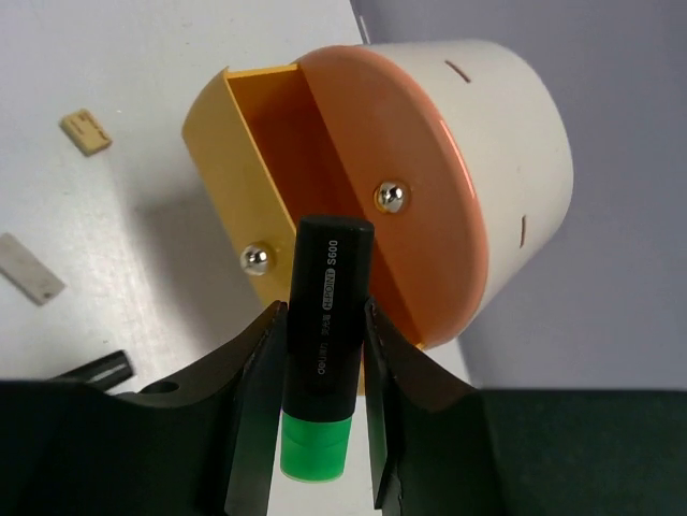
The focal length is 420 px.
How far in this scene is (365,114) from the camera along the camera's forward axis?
261 millimetres

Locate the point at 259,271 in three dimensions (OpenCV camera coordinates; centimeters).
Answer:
(-5.5, 0.5, 27.4)

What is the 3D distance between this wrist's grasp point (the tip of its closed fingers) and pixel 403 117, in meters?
0.14

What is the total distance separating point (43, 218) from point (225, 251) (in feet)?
0.49

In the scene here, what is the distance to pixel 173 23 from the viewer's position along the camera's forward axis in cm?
42.3

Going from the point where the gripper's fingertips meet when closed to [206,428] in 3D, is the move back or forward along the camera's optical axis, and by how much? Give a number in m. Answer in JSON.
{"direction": "back", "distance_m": 0.094}

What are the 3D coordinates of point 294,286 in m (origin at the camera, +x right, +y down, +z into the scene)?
(-0.016, 0.007, 0.139)

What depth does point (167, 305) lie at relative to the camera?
367mm

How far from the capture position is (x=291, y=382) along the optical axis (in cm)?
13.9

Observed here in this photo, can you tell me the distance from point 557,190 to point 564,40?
22.2cm

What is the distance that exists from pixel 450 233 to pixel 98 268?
279mm

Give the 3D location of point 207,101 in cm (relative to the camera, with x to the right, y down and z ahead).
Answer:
(-8.6, -10.3, 26.4)

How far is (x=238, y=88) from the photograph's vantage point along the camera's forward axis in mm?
266

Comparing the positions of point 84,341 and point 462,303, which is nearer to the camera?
point 462,303

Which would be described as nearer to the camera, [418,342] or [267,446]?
[267,446]

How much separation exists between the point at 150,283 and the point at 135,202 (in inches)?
2.86

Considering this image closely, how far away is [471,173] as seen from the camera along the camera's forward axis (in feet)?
0.78

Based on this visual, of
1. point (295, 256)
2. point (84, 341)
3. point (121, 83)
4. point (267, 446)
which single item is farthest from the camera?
point (121, 83)

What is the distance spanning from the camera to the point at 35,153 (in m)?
0.33

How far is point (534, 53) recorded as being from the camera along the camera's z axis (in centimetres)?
46.6

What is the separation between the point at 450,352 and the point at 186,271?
1.211 ft

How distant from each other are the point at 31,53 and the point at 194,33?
153 mm

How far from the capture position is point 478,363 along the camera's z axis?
0.61 meters

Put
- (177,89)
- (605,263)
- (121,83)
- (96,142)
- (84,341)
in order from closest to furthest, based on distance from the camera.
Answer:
(84,341), (96,142), (121,83), (177,89), (605,263)

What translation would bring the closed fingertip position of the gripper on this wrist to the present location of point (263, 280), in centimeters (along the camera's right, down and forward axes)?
(-5.0, -0.6, 14.4)

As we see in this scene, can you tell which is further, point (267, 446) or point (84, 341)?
point (84, 341)

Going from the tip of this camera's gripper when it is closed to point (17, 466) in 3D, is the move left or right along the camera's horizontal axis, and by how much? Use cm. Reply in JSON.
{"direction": "left", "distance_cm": 1.7}
